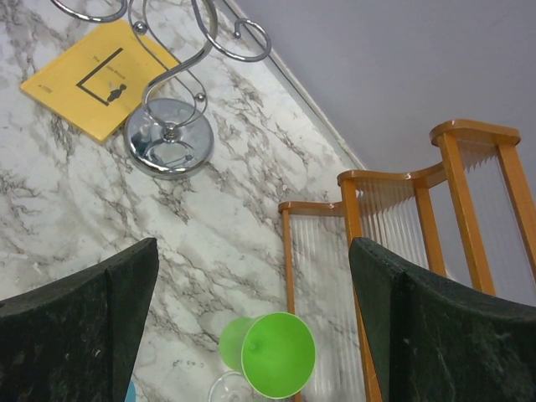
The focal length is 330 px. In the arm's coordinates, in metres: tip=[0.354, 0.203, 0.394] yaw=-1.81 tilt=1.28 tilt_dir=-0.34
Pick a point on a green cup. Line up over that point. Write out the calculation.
Green cup: at (270, 347)
Spot straight below the gripper: (183, 307)
Error right in the image ≈ 0.110 m
Error up in the image ≈ -0.054 m
Image right, in the arm's axes = (cos(yaw), sin(yaw)) = (cos(-1.81), sin(-1.81)) = (-0.237, -0.972)
Image up, in the arm's axes = (-sin(yaw), cos(yaw)) = (0.972, -0.237)
Move = error right * image right + error up * image up = 0.110 * (-0.237, -0.972) + (-0.054) * (0.972, -0.237) = (-0.079, -0.094) m
Goal = tip + move = (0.354, 0.203) + (-0.079, -0.094) = (0.275, 0.109) m
Length of the move = sqrt((-0.079)^2 + (-0.094)^2) = 0.123 m
Lined up before the move (within 0.02 m)? 0.123 >= 0.02, so no
